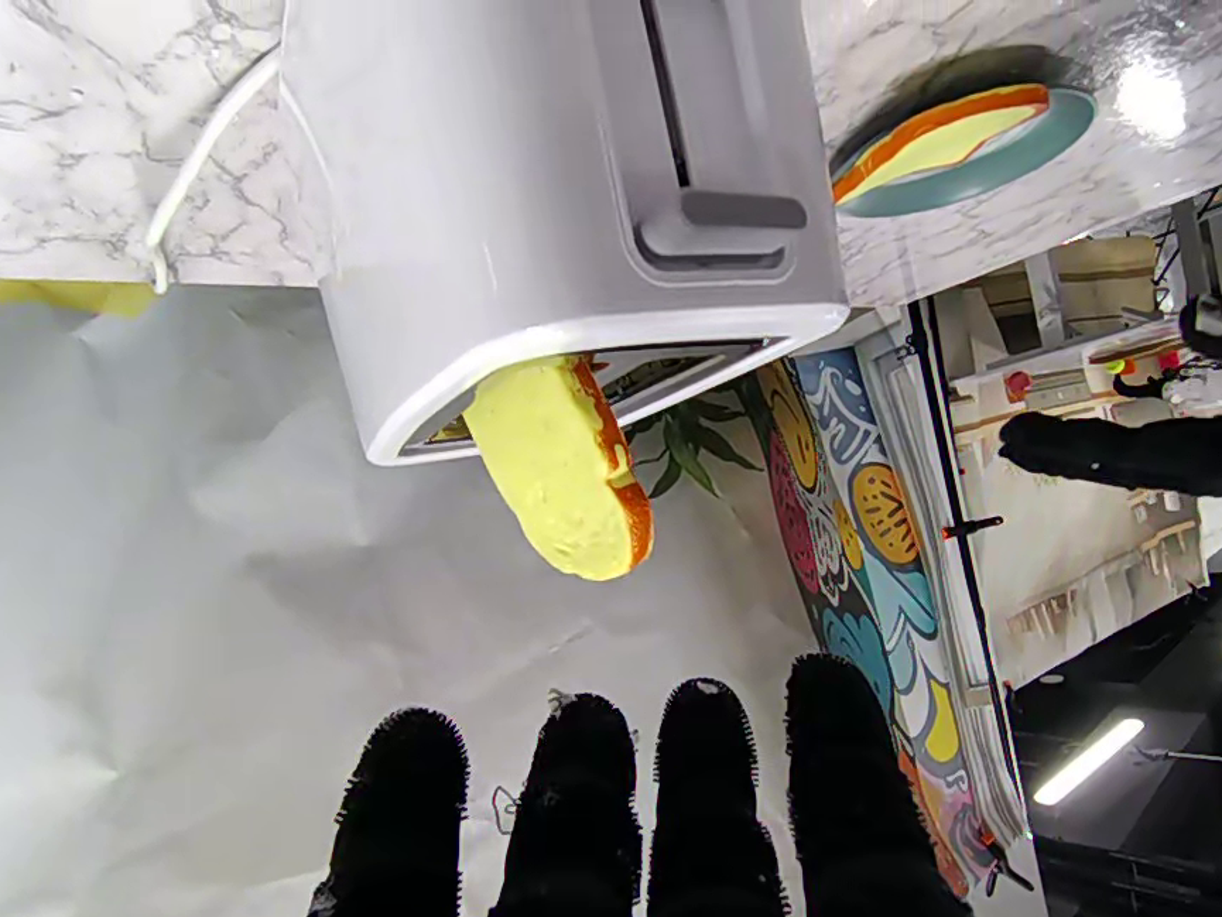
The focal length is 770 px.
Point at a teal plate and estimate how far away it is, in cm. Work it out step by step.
Pixel: (1026, 146)
Edge pixels: (882, 217), (1094, 101)
Apparent size = √((1094 − 882)² + (217 − 101)²) = 242 px
Real size ≈ 16.3 cm
Distance = focal length × real size ÷ apparent size = 770 × 16.3 ÷ 242 = 51.9 cm
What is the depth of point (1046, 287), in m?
2.369
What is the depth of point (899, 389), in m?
1.482
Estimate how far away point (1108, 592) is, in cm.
284.1
